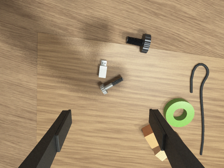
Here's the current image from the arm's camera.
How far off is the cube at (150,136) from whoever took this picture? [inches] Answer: Depth: 15.8 inches.
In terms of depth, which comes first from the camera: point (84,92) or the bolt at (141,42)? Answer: Closer: the bolt at (141,42)
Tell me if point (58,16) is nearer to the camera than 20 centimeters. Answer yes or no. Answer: No
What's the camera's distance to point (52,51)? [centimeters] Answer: I'd say 37.8 centimeters.
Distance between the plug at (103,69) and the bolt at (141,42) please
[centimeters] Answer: Best guess: 9.8 centimeters.
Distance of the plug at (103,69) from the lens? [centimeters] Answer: 38.1 centimeters, roughly.
